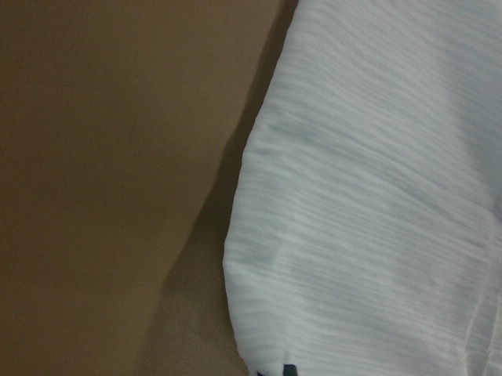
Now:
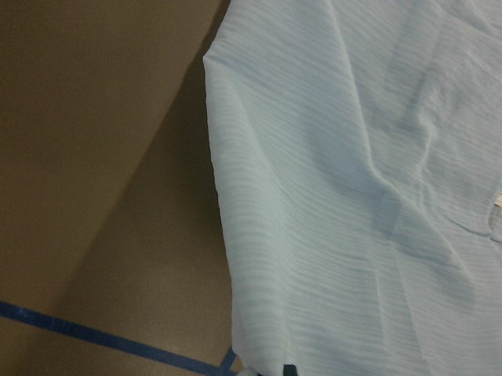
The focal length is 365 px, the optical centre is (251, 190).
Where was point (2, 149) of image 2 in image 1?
out of view
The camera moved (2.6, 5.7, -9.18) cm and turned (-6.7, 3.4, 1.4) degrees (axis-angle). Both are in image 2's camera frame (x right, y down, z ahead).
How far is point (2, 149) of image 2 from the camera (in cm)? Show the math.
Match in image 1: out of view, so can't triangulate
Estimated depth ~ 23.7 cm
